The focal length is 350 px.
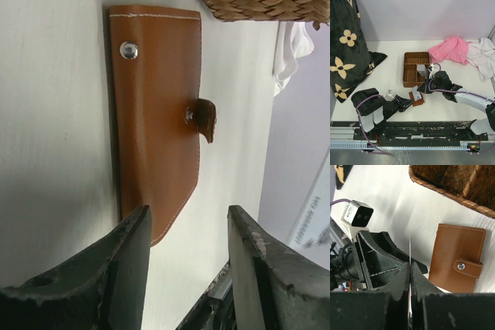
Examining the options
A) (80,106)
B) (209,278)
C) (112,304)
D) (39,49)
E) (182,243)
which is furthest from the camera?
(209,278)

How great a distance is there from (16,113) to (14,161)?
13 mm

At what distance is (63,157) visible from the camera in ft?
0.394

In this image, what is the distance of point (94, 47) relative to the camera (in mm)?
128

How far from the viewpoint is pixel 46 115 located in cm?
11.0

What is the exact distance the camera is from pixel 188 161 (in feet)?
0.638

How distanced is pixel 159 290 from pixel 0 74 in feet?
0.561

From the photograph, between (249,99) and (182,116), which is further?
(249,99)

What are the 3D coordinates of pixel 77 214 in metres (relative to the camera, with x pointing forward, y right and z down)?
(0.132, -0.032, 0.019)

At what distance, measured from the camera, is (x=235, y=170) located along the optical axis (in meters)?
0.403

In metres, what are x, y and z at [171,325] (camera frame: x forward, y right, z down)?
(0.258, 0.005, 0.120)

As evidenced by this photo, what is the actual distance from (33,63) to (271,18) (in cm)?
18.0

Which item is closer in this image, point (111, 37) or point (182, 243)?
point (111, 37)

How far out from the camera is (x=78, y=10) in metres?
0.117

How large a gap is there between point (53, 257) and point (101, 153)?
4.3 centimetres

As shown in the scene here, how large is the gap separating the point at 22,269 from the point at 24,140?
4.0cm

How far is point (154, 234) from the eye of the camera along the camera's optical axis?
0.164 m

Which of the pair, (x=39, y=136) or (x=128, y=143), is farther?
(x=128, y=143)

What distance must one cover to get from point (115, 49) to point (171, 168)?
2.56 inches

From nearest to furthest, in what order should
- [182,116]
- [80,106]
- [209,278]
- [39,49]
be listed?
[39,49], [80,106], [182,116], [209,278]

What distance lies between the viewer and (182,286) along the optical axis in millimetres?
271

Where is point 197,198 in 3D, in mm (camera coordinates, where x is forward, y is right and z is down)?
(275, 27, 27)

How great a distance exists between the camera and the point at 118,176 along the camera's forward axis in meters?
0.156
